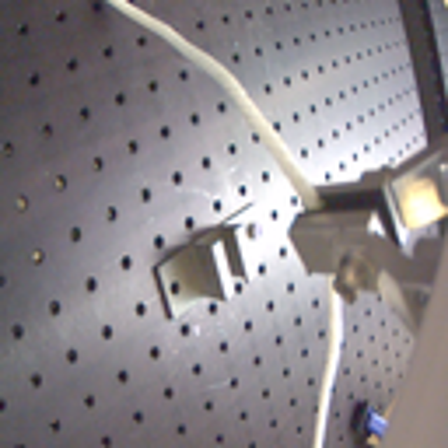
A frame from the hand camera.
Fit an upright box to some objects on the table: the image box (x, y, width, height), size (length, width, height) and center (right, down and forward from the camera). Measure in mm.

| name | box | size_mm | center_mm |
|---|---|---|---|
| metal bracket | [154, 206, 108, 112] | [83, 37, 29] | [0, 21, 244] |

